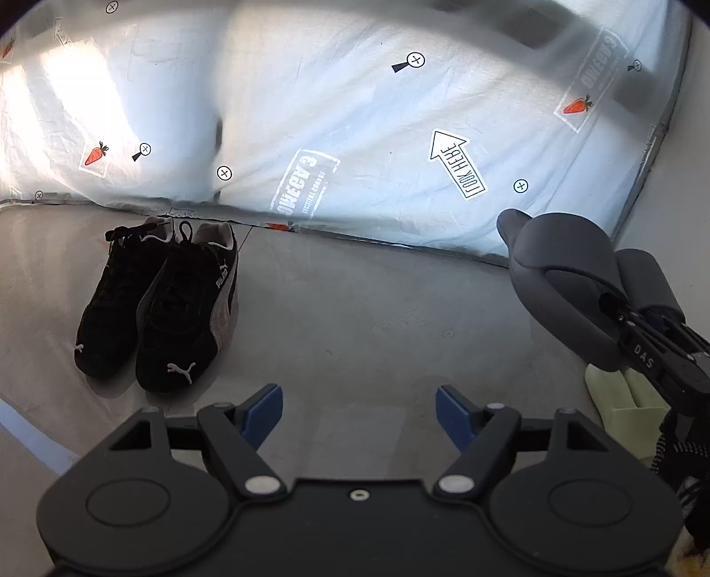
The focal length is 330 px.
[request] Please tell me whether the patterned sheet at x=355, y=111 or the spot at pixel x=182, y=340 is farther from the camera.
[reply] the patterned sheet at x=355, y=111
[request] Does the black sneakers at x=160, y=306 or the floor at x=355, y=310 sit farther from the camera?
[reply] the floor
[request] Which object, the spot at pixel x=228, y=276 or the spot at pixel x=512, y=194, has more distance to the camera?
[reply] the spot at pixel x=512, y=194
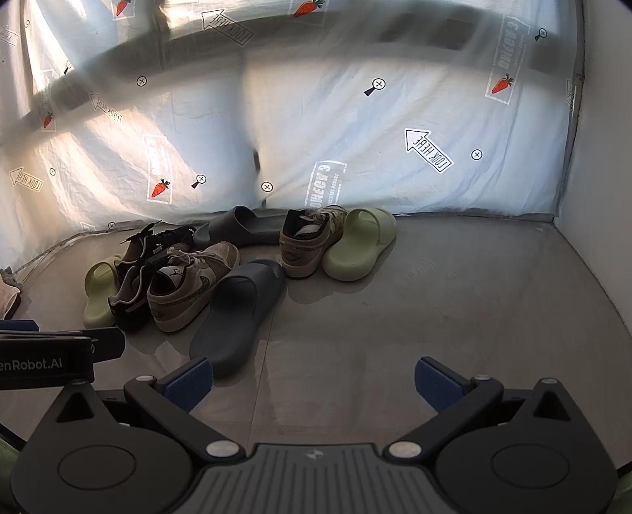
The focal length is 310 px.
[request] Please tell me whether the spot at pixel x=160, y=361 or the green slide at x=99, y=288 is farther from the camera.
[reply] the green slide at x=99, y=288
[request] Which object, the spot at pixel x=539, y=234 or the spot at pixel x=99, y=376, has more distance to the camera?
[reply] the spot at pixel x=539, y=234
